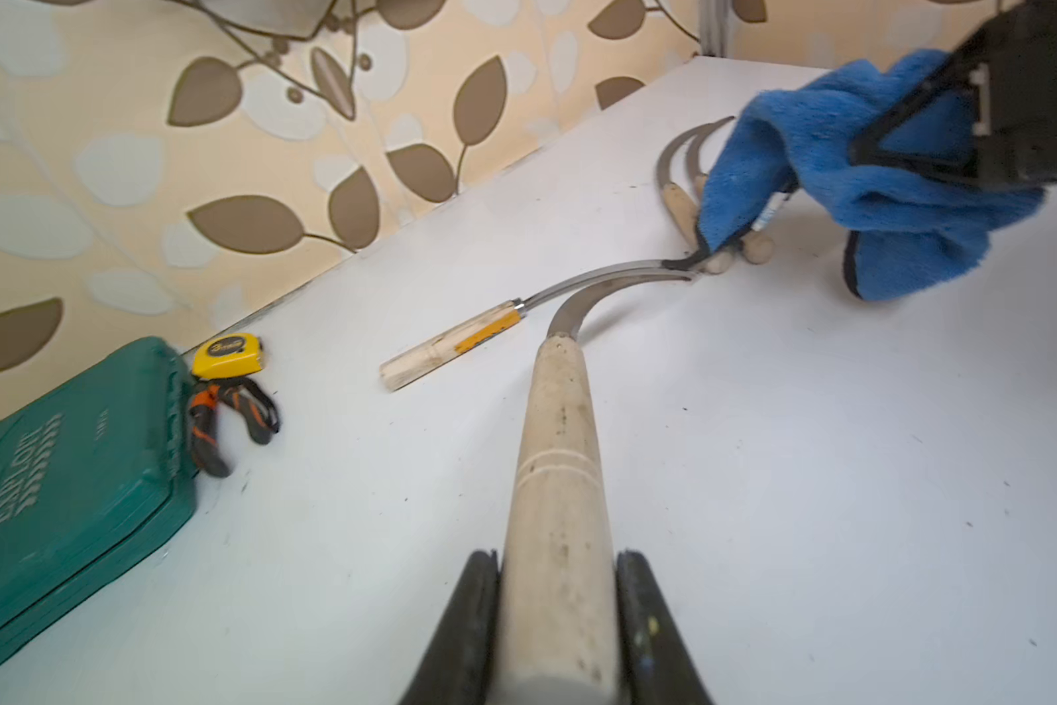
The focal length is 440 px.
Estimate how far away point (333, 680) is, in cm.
24.4
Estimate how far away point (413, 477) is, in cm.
32.0
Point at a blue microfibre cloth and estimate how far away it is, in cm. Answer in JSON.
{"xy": [919, 223], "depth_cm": 24.4}
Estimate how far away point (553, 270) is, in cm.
44.4
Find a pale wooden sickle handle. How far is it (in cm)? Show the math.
Location: (437, 351)
Opposite edges: (382, 380), (517, 310)
Size in the image = √((517 − 382)² + (380 − 310)²) = 152 px
Actual size ≈ 12.8 cm
Distance from the camera = focal length × actual size / size in the image = 440 × 12.8 / 152 = 37.1 cm
